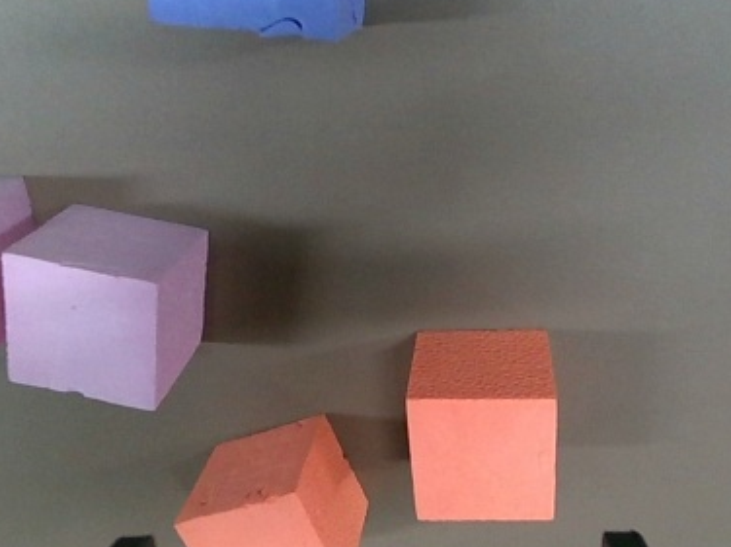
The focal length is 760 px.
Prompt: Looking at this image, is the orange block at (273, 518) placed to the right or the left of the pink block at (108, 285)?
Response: right

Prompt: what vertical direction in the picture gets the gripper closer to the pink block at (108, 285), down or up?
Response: up

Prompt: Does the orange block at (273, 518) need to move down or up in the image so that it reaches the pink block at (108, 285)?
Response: up

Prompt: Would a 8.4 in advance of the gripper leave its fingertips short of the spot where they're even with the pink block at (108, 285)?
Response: No.

